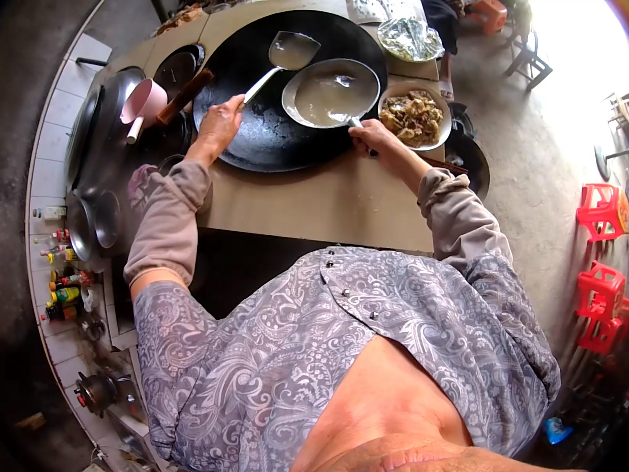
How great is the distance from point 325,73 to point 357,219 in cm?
39.7

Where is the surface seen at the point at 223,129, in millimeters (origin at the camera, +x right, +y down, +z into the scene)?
(-152, -179, 358)

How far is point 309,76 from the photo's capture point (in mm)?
547

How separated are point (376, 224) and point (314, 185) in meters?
0.169

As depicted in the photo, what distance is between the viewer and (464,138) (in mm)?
819

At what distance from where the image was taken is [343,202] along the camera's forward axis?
0.549 m

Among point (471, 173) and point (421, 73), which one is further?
point (471, 173)

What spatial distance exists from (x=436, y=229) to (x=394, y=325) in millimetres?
206

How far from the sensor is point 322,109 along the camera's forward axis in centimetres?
55.5

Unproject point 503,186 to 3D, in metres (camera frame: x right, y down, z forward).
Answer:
(1.216, -0.305, 1.186)

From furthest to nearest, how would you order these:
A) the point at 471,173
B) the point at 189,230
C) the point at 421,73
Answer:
the point at 471,173
the point at 421,73
the point at 189,230

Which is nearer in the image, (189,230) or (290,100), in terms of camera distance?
(189,230)

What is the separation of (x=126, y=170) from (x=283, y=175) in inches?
23.26

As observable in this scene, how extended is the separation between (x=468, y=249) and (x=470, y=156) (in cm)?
76.9

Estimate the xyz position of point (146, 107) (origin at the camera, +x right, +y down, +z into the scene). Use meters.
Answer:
(-0.488, -0.375, 0.508)

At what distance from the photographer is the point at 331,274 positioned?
0.936 ft

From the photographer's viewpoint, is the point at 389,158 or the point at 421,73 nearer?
the point at 389,158

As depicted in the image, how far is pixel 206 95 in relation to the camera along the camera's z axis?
60.9 cm

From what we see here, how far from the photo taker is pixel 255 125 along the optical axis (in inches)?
26.86

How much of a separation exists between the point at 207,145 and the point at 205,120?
0.063 meters

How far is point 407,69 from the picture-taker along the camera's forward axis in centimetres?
48.6

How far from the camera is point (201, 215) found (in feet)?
1.972

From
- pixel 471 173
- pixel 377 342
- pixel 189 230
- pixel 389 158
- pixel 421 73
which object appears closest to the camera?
pixel 377 342
